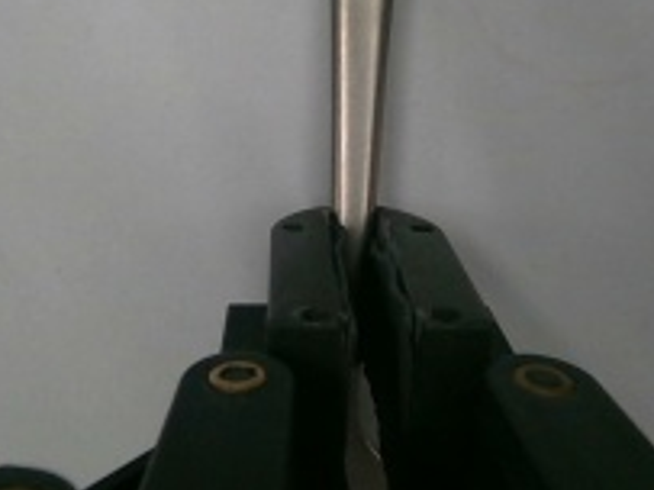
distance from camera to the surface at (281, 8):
10.6 cm
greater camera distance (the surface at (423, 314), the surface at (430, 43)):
The surface at (430, 43)
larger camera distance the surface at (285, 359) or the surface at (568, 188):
The surface at (568, 188)
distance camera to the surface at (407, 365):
7.5 cm
